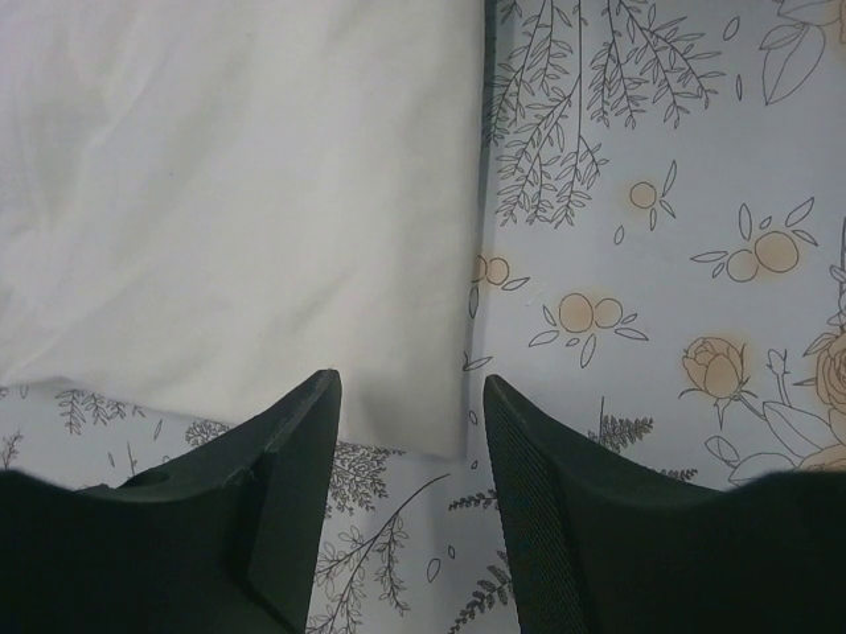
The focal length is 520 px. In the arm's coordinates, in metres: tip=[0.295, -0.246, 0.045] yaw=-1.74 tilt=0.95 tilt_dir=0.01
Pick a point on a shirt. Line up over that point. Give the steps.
Shirt: at (239, 198)
Going straight down, the gripper lands at: (431, 378)
Offset right in the image ≈ -0.076 m
Offset up in the image ≈ 0.068 m
Image right, in the arm's axes = (cos(yaw), sin(yaw)) = (cos(-1.74), sin(-1.74)) = (-0.168, -0.986)
Image up, in the arm's axes = (-sin(yaw), cos(yaw)) = (0.986, -0.168)
Move = offset right * image right + offset up * image up = -0.076 * (-0.168, -0.986) + 0.068 * (0.986, -0.168) = (0.080, 0.064) m
Target = tip + move = (0.295, -0.246) + (0.080, 0.064) = (0.375, -0.182) m
Length of the move = sqrt(0.080^2 + 0.064^2) = 0.102 m
Lined up before moving (within 0.02 m)? 0.102 >= 0.02, so no
